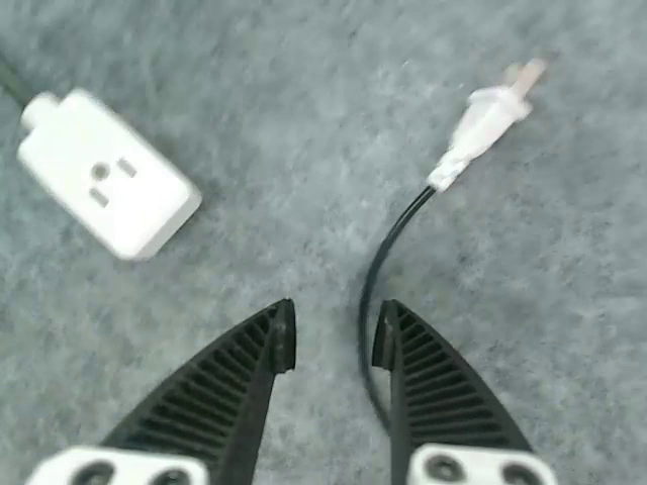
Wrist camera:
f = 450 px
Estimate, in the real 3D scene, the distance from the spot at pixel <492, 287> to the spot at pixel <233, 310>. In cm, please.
10.1 centimetres
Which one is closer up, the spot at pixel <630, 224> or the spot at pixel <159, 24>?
the spot at pixel <159, 24>
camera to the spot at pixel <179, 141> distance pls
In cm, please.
16.0 centimetres
